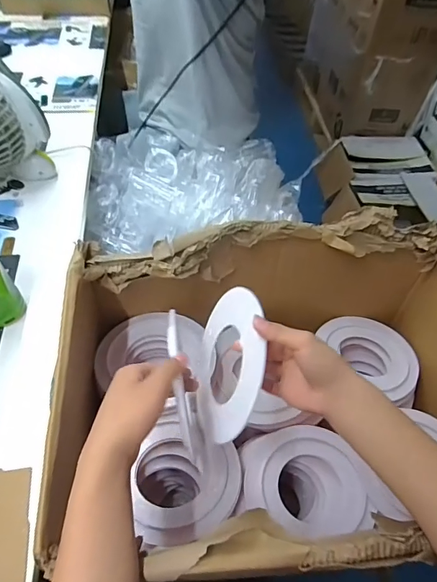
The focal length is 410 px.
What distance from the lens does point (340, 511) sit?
1.818 ft

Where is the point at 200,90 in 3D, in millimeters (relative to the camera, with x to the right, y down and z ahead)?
(-36, -433, 1018)

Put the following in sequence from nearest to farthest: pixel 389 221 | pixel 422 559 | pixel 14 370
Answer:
1. pixel 422 559
2. pixel 14 370
3. pixel 389 221

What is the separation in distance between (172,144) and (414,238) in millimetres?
593

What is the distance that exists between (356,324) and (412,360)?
12.1cm

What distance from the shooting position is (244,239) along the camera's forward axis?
0.671 meters

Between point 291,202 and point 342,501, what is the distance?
0.607 metres

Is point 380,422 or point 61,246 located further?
point 61,246

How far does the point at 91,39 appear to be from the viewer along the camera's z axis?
4.085ft

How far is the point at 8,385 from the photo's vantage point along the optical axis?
49.6 cm

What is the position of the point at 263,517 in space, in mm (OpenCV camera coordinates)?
(45, 228, 370)

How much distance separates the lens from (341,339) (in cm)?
76.2

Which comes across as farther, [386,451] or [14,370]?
[14,370]

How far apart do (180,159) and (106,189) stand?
21.7 cm

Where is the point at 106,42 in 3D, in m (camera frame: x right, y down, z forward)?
(-0.296, -0.644, 1.250)

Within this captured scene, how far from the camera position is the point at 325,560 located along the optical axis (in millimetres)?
325

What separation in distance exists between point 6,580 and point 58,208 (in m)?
0.568

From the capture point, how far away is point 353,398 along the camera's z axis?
39.9 cm

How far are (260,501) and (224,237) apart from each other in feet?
1.315

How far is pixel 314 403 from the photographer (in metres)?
0.417

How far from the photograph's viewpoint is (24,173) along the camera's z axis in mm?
779

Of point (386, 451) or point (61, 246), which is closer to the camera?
point (386, 451)

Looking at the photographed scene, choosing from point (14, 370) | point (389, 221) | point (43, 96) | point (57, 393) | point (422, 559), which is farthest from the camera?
point (43, 96)
